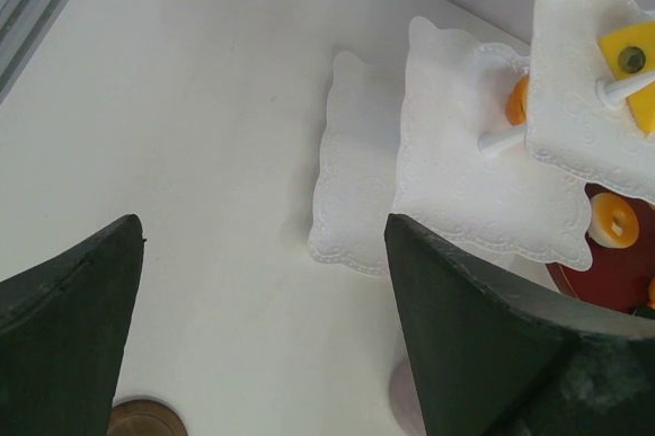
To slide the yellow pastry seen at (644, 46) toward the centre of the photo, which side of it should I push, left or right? right
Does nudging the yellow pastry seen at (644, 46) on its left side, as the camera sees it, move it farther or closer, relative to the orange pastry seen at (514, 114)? farther
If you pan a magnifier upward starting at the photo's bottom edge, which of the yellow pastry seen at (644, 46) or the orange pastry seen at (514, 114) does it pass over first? the orange pastry
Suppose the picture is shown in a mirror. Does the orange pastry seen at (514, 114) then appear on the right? no
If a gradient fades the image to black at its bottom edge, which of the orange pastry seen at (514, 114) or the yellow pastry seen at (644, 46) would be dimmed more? the orange pastry
